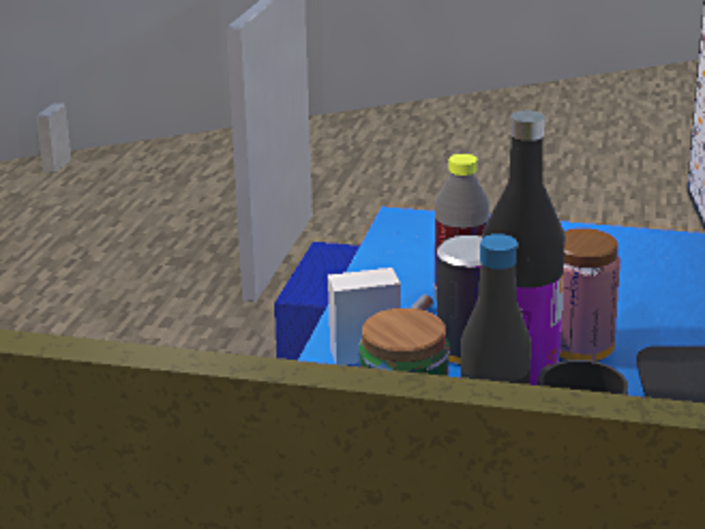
Guess how far the point at <643, 388> is from the lens. 121 cm
How distant is the box at <356, 307> from the jar at <590, 294>? 24 cm
does the camera sit more than 70 cm from the point at <648, 315> yes
How far from the camera would you say the point at <583, 367> is? 108 cm
